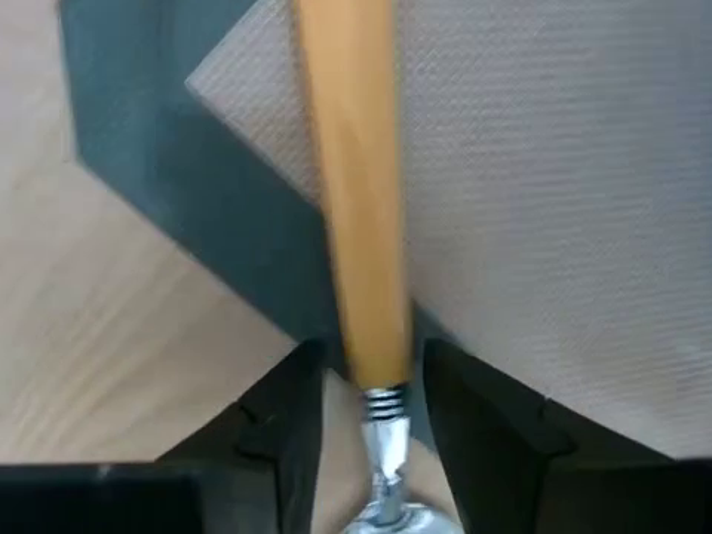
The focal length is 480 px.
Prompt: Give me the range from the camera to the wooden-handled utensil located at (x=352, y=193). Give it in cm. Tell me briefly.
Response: 9.1 cm or so.

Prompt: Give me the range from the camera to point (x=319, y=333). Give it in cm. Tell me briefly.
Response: 11.0 cm or so.

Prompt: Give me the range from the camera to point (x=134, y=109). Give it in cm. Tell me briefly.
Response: 9.0 cm or so.

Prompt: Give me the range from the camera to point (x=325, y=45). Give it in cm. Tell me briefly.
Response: 8.6 cm or so.

